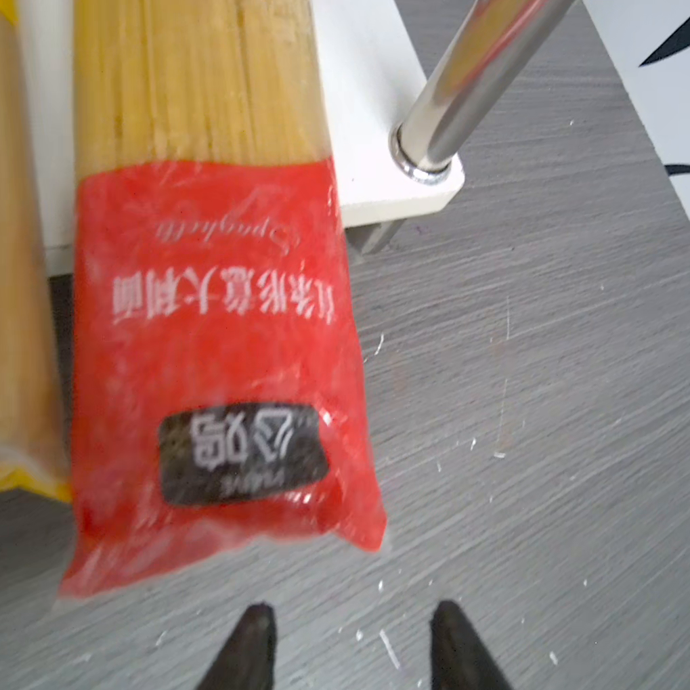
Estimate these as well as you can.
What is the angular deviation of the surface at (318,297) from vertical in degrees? 69 degrees.
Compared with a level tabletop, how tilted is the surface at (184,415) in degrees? 17 degrees.
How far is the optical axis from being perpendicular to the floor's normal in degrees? 60 degrees.
